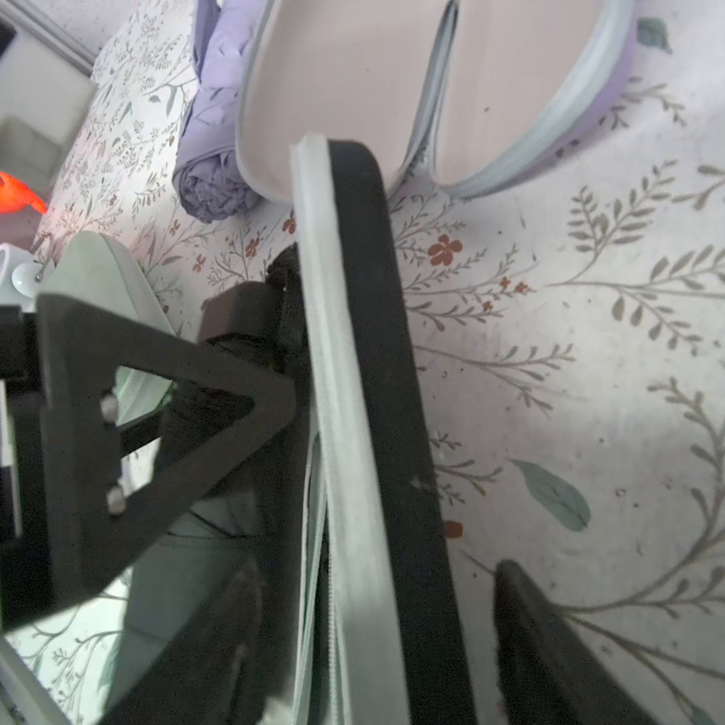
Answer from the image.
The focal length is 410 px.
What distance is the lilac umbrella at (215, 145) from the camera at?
0.228 m
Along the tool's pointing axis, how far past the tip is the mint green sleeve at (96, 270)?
0.212 m
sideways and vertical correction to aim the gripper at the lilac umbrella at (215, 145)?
left: 0.092 m and up: 0.084 m
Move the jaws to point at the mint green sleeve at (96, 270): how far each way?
left: 0.196 m and up: 0.011 m
